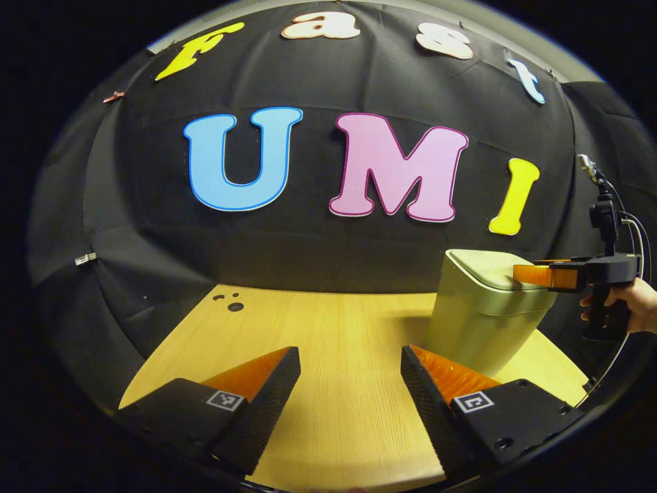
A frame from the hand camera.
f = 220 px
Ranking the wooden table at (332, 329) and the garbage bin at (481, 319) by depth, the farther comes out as the wooden table.
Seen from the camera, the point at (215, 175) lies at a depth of four hundred seventy-eight millimetres.
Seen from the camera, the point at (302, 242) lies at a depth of five hundred eighty-four millimetres.
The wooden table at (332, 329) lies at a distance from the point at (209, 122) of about six hundred ninety-six millimetres.
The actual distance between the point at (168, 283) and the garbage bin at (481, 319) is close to eight hundred seventy-three millimetres.
